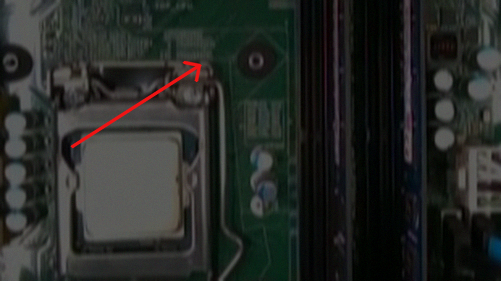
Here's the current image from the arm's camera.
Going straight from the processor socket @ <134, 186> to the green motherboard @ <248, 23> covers 6.1 cm.
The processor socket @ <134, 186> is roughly 3.1 cm across.
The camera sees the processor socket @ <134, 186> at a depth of 19.4 cm.
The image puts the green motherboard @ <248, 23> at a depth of 20.2 cm.
